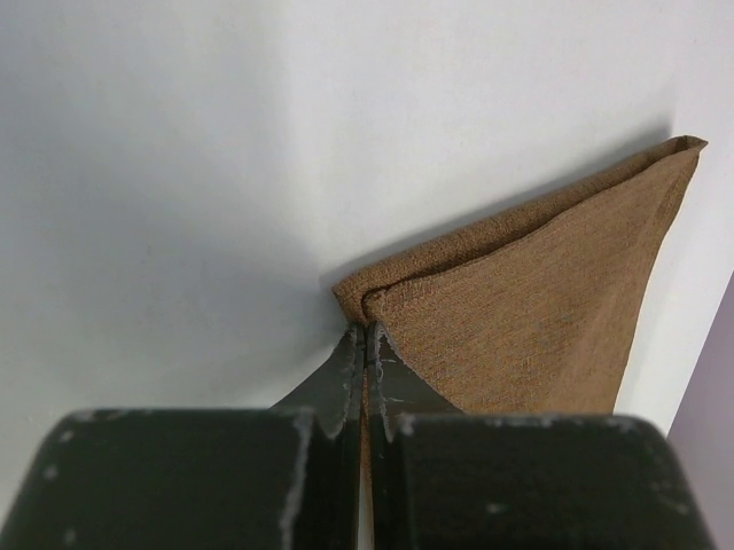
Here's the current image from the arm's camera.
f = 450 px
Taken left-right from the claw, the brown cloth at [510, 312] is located 6.4 cm to the right.
